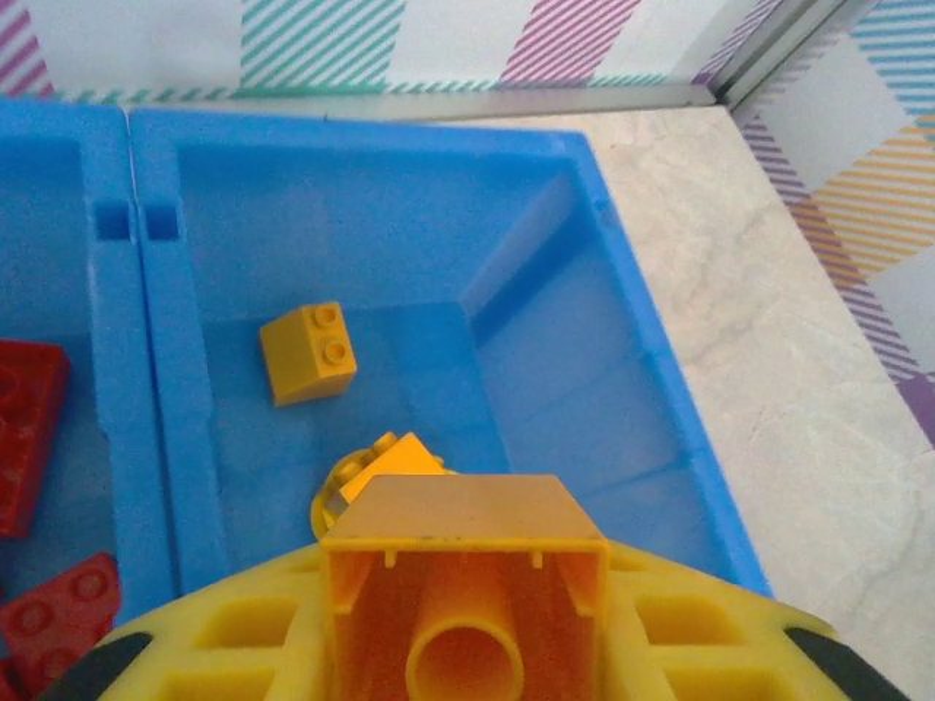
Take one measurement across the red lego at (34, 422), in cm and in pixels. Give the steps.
Real size ~ 5.7 cm
Opposite edges: (34, 343), (34, 508)
Apparent size = 508 - 343 = 165 px
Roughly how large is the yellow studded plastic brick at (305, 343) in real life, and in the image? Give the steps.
Real size ~ 3.8 cm
Opposite edges: (298, 309), (318, 397)
Apparent size = sqrt((318 - 298)**2 + (397 - 309)**2) = 90 px
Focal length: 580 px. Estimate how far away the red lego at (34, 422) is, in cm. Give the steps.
Distance from the camera = focal length * real size / apparent size = 580 * 5.7 / 165 = 20.0 cm
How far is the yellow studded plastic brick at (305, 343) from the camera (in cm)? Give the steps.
Distance from the camera = focal length * real size / apparent size = 580 * 3.8 / 90 = 24.5 cm
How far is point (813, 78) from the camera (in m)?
0.475
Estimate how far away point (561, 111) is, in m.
0.420
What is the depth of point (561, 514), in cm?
7.5
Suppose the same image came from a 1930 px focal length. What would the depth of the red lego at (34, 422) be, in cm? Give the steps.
Distance from the camera = focal length * real size / apparent size = 1930 * 5.7 / 165 = 66.7 cm
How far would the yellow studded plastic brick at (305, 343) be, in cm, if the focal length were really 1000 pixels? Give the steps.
Distance from the camera = focal length * real size / apparent size = 1000 * 3.8 / 90 = 42.2 cm
